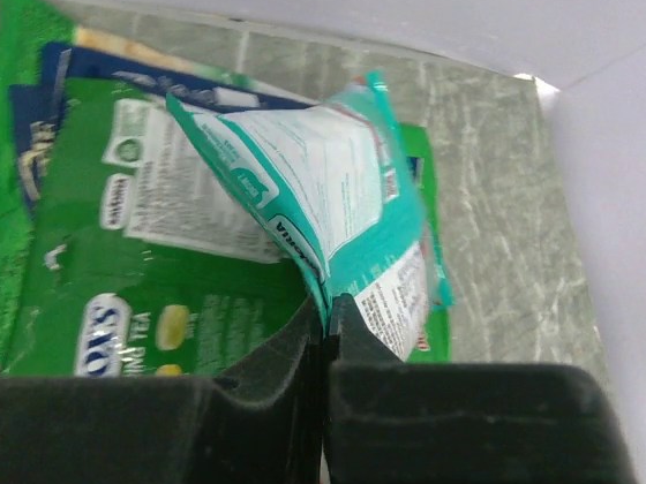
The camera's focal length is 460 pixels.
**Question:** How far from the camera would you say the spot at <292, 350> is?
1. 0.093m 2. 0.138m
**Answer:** 1

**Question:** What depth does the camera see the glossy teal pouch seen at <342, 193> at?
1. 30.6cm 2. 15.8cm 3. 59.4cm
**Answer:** 2

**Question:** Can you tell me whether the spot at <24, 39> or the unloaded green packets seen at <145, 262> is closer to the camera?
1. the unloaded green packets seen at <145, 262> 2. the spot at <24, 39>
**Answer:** 1

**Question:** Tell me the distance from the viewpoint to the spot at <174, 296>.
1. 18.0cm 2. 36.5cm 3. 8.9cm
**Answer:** 1

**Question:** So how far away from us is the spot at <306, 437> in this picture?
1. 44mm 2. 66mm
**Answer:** 2

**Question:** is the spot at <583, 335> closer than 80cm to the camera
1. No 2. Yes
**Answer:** 2

